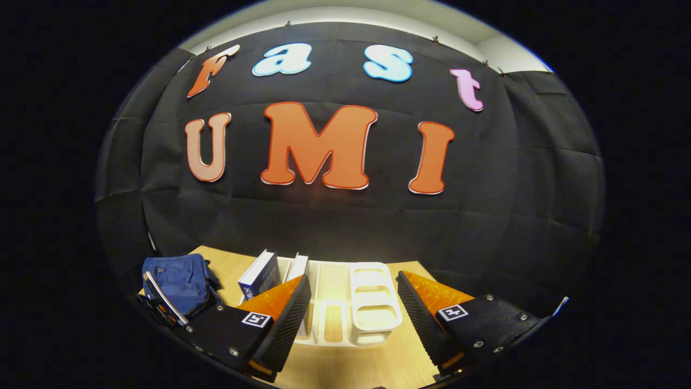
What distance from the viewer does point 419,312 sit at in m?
0.077

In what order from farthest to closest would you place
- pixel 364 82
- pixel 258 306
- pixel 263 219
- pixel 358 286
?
pixel 263 219
pixel 364 82
pixel 358 286
pixel 258 306

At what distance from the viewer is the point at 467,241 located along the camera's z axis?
0.682 m

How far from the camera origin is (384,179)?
0.562 m

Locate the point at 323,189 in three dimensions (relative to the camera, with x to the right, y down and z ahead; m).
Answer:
(-0.076, -0.034, 0.562)

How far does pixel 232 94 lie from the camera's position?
42.7 cm

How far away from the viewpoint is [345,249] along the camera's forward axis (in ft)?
2.197

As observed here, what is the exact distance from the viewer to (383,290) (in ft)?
1.145

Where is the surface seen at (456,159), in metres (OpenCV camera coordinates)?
(0.422, -0.172, 0.557)

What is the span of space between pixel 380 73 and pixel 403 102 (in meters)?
0.151

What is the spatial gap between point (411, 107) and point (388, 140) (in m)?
0.172

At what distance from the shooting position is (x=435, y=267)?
0.733 m

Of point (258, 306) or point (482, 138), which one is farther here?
point (482, 138)

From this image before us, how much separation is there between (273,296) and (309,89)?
60.5 centimetres

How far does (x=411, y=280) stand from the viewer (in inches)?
4.61

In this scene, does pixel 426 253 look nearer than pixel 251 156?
No

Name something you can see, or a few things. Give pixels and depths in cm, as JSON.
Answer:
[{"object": "bookshelf", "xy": [372, 302], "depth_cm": 31.2}]

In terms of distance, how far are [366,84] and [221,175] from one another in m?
0.632
